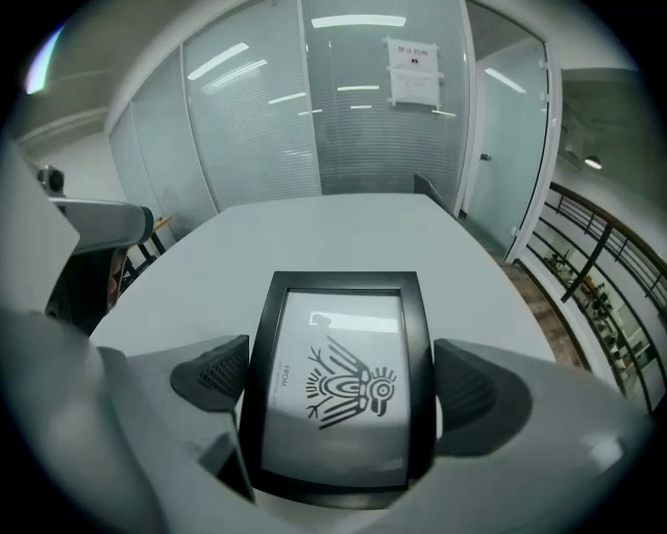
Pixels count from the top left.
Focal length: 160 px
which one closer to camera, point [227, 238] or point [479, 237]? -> Closer: point [227, 238]
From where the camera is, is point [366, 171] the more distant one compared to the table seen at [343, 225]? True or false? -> True.
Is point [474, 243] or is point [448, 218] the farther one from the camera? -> Point [448, 218] is the farther one.
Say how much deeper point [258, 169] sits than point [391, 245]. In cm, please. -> The gap is 85.3 centimetres.
